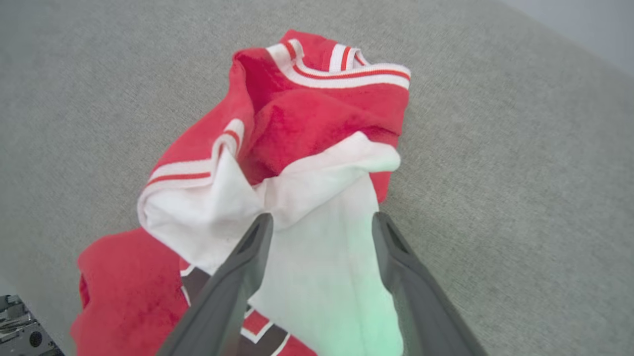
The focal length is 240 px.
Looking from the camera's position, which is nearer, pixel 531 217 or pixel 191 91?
pixel 531 217

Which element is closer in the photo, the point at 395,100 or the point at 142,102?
the point at 395,100

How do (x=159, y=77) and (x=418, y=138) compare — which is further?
(x=159, y=77)

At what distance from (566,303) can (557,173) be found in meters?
0.086

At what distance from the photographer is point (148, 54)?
0.204 metres

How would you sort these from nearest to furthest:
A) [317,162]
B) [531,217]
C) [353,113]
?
1. [317,162]
2. [353,113]
3. [531,217]

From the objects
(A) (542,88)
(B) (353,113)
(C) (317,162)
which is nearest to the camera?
(C) (317,162)

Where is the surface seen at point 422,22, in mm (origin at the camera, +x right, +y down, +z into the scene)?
(93, -135, 210)

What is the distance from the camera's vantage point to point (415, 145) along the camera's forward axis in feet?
0.569

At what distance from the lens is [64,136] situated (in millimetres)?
196

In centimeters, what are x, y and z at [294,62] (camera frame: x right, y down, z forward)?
(-1.3, -7.3, 15.4)

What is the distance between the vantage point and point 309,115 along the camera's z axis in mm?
138

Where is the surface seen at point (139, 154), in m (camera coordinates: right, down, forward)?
(-0.131, -0.018, 0.183)

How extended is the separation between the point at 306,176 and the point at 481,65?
0.184 meters

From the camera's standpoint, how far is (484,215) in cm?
16.0

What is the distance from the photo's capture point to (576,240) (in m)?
0.156

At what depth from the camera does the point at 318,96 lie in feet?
0.456

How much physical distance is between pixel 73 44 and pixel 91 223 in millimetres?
172

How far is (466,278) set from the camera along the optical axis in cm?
15.1

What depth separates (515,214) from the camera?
0.160 meters

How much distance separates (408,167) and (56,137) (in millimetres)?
282

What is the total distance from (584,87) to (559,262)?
0.152m

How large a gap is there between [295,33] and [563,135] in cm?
21.6
